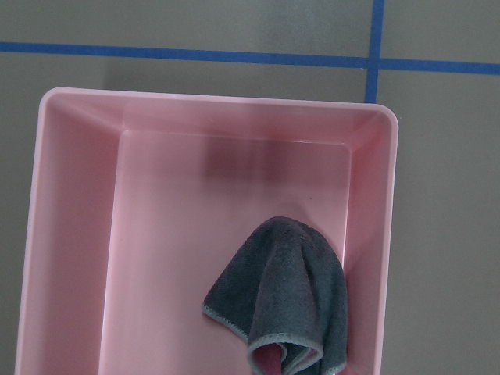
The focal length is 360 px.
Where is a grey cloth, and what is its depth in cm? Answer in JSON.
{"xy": [289, 305], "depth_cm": 26.0}
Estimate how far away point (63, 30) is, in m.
0.368
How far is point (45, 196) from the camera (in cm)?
26.2
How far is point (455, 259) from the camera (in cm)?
32.3
